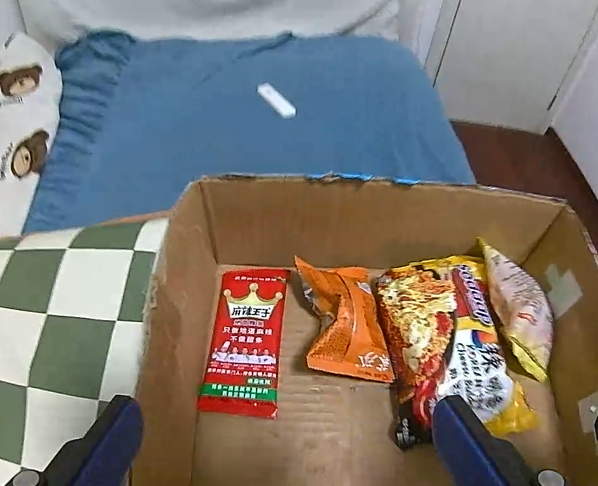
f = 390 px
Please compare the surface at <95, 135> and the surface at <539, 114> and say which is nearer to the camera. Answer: It's the surface at <95, 135>.
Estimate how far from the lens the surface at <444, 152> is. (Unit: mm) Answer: Its depth is about 992 millimeters.
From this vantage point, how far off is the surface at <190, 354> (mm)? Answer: The surface at <190, 354> sits about 268 millimeters away.
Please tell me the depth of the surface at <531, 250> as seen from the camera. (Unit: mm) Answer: Its depth is about 347 millimeters.
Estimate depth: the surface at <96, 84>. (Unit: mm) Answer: That's 1077 millimeters.
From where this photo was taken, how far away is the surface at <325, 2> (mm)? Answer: Its depth is about 1238 millimeters.
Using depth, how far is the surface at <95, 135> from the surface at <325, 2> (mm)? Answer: It's about 920 millimeters.
